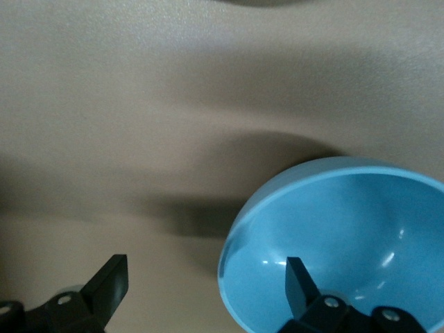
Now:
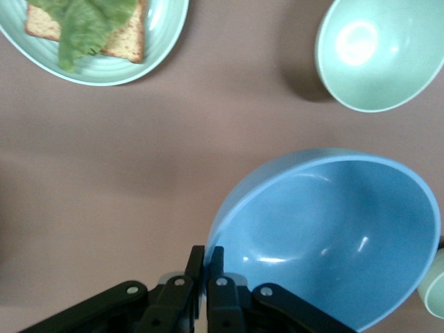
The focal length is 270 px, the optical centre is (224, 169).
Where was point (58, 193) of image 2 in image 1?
[123, 225]
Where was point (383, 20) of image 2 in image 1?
out of view
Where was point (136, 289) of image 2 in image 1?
on the gripper
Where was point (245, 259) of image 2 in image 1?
moved
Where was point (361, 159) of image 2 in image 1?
moved
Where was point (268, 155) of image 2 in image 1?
out of view
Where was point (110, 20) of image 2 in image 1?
out of view
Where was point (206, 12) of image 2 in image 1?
out of view
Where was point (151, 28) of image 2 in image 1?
out of view
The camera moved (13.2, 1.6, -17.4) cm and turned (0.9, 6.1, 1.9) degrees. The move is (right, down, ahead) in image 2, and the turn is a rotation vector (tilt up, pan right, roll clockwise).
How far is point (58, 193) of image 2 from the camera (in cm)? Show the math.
Match in image 1: (123, 225)
Lens distortion: small
Without the rotation = (123, 225) rotated by (-0.9, -6.1, -1.9) degrees = (90, 236)
Parallax in y = 236 − 193 = 43 px
Pixels from centre = 236 − 169 = 67 px
Depth = (focal length × move down − pixels from centre × move ahead) ÷ parallax = (270 × 1.6 − 67 × (-17.4)) ÷ 43 = (432 − (-1165.8)) ÷ 43 = 1597.8 ÷ 43 = 37.2 cm
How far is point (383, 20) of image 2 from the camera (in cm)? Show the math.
Match in image 1: out of view, so can't triangulate
Depth by eye ≈ 29.1 cm
